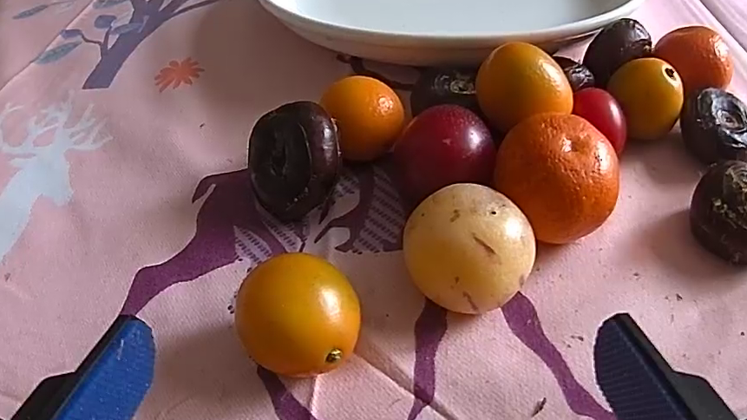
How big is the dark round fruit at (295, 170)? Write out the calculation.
Real size ≈ 4.4 cm
Endpoints: (285, 105), (303, 216)
Apparent size = √((303 - 285)² + (216 - 105)²) = 112 px
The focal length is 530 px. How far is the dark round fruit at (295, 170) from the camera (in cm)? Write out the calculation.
Depth = focal length × real size / apparent size = 530 × 4.4 / 112 = 20.8 cm
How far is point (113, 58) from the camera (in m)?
0.335
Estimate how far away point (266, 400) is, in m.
0.152
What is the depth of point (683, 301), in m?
0.160
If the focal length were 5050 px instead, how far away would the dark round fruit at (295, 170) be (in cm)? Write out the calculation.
Depth = focal length × real size / apparent size = 5050 × 4.4 / 112 = 198.4 cm
